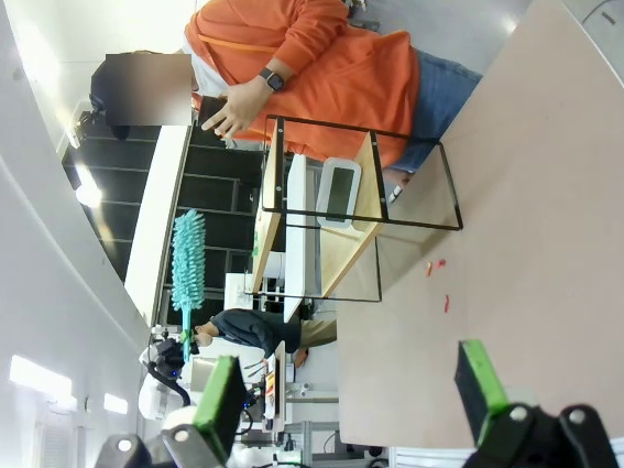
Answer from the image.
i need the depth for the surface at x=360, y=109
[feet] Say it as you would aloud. three feet
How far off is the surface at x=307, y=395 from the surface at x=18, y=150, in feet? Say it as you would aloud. eight feet
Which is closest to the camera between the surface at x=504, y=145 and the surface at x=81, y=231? the surface at x=504, y=145
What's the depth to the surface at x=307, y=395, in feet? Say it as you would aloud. eight feet
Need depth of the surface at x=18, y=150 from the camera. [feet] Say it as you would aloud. six feet
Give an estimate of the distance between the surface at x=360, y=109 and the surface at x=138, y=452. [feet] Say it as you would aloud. three feet
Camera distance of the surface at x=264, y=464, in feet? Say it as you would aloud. seven feet
